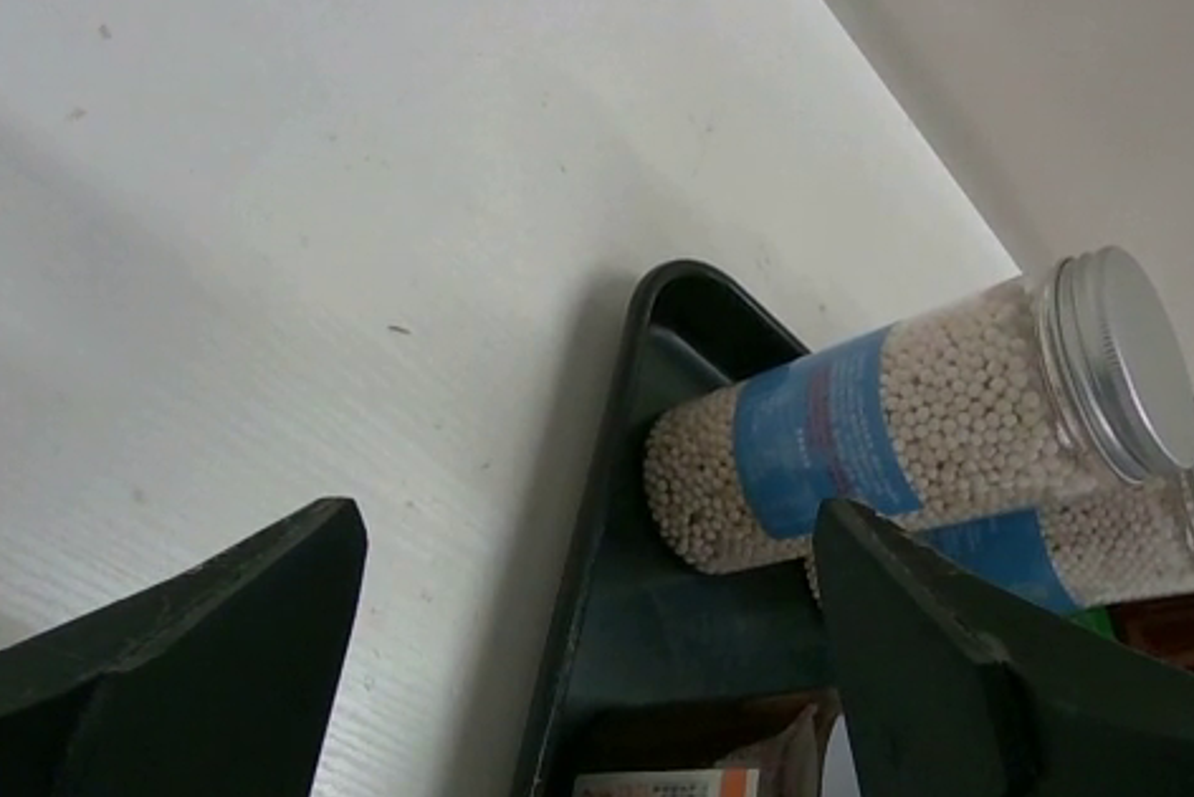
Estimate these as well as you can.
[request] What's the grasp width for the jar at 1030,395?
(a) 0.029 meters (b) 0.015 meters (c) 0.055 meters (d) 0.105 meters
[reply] (c) 0.055 meters
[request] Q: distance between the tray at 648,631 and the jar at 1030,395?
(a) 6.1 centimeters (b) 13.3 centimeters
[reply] (b) 13.3 centimeters
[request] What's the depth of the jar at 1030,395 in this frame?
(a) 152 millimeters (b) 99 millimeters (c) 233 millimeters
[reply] (c) 233 millimeters
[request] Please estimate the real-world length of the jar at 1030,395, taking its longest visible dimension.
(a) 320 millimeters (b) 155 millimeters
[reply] (b) 155 millimeters
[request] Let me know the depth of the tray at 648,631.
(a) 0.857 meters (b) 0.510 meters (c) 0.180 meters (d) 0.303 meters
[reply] (d) 0.303 meters
